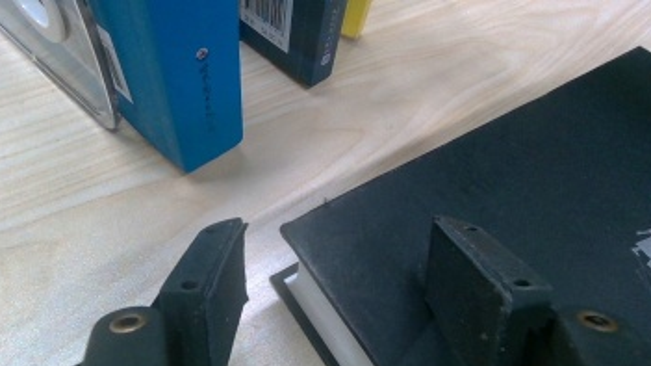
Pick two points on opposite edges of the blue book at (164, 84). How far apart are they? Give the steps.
Physical span ≈ 4.4 cm
Opposite edges: (115, 86), (239, 81)
Span in pixels = √((239 - 115)² + (86 - 81)²) = 124 px
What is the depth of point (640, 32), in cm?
28.6
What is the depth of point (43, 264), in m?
0.134
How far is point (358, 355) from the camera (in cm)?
10.7
